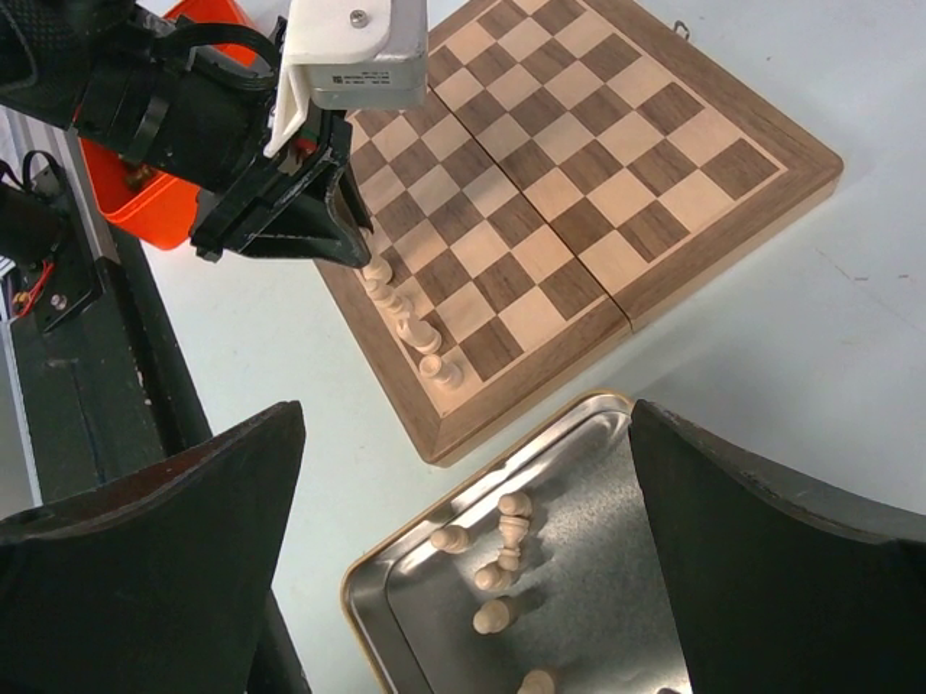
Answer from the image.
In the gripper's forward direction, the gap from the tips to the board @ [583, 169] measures 9 in.
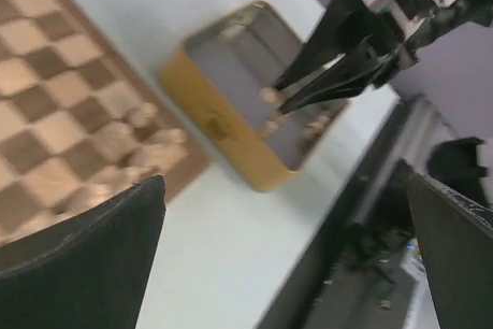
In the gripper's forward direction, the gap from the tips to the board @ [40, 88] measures 6 in.
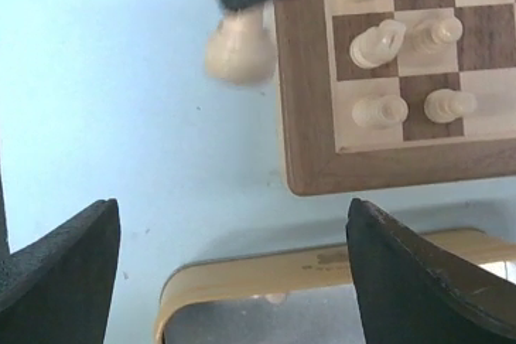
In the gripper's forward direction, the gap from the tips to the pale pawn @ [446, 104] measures 3 in.
